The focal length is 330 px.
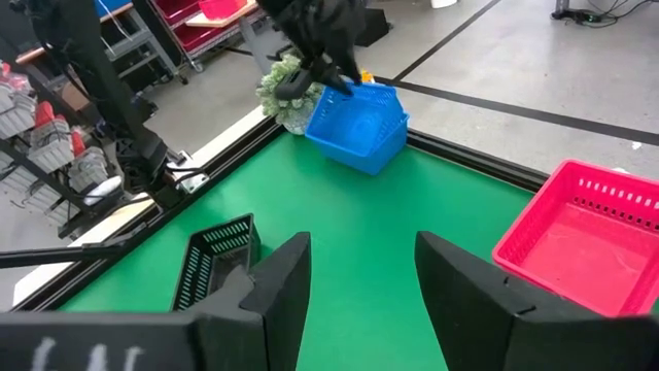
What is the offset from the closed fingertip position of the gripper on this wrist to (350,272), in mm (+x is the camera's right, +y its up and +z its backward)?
(15, -92, -328)

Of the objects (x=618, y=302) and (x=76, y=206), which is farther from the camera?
(x=76, y=206)

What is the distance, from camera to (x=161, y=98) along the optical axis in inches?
156.64

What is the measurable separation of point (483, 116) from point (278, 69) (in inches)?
59.53

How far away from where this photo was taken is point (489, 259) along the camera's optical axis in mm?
384

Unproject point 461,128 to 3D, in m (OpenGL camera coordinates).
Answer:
(0.707, 0.325, -1.807)

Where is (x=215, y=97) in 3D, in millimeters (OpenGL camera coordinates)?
(-1173, 921, -3381)

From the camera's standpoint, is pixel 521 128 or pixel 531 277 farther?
pixel 521 128

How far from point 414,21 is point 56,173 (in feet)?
10.331

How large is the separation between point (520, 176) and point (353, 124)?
0.300 m

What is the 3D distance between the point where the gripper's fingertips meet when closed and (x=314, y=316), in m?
0.333

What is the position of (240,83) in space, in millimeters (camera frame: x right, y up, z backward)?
(-925, 1061, -3396)

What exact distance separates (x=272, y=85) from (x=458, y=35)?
2.431 m

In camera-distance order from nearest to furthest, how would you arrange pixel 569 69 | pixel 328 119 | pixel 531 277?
pixel 531 277, pixel 328 119, pixel 569 69

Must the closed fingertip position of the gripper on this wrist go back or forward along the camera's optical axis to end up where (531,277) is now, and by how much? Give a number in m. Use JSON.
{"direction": "forward", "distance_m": 0.188}

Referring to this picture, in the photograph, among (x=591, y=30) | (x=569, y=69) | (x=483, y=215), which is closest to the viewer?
(x=483, y=215)

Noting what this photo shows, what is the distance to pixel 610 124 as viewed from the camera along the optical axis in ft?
4.854

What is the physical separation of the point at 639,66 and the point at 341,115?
74.93 inches

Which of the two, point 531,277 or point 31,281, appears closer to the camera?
point 531,277

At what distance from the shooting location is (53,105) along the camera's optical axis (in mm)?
3233

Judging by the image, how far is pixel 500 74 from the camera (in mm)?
2021

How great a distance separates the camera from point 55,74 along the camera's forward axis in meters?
3.417

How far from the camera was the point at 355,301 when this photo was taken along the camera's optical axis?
1.331ft

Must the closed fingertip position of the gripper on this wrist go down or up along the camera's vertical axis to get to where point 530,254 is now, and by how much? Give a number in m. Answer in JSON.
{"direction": "down", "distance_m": 0.053}

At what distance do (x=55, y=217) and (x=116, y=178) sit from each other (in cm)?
47.9

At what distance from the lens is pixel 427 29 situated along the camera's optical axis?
283.1cm

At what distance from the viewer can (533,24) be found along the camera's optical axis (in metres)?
2.297
